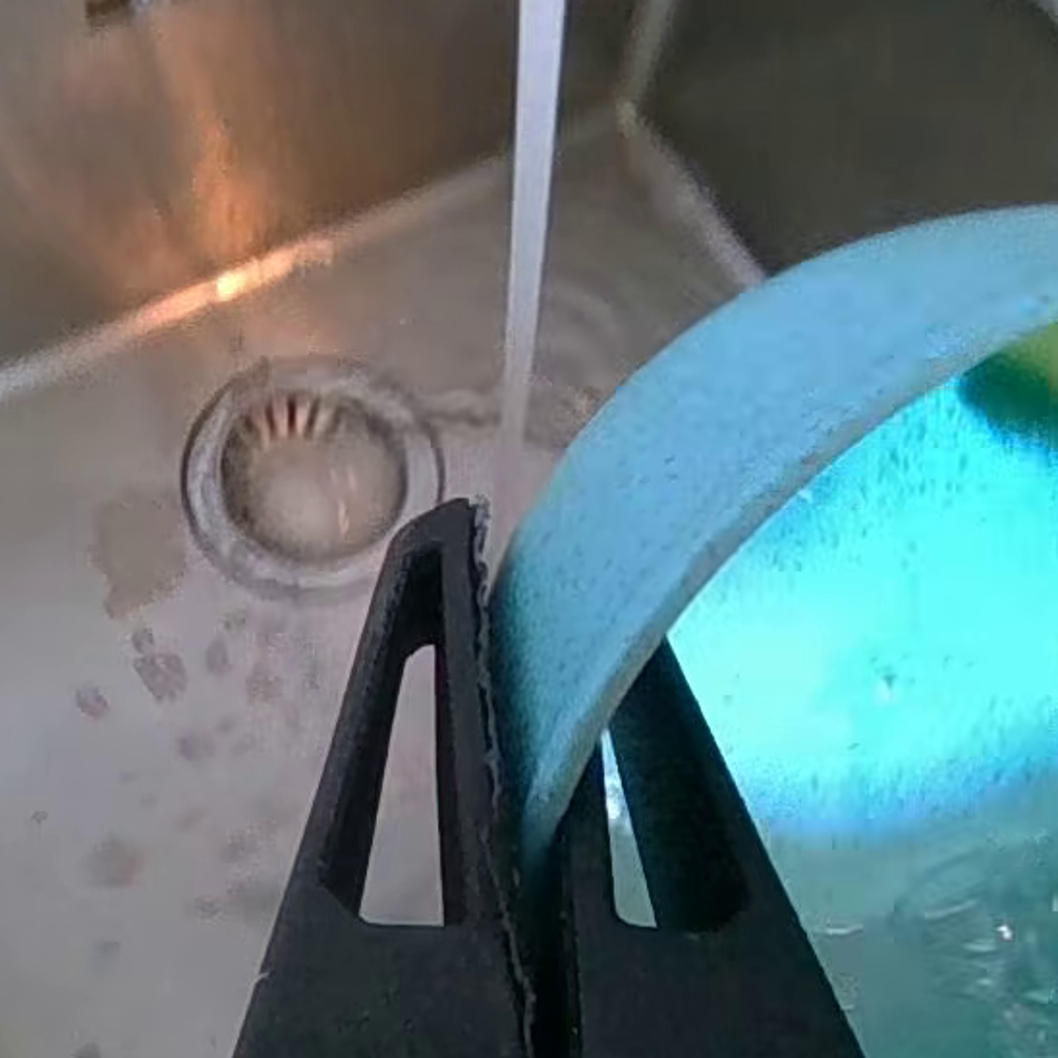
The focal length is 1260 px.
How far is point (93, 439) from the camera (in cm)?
56.2
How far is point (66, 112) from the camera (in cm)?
45.2
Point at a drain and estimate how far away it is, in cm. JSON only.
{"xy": [313, 468], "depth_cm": 56.5}
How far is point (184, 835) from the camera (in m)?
0.502
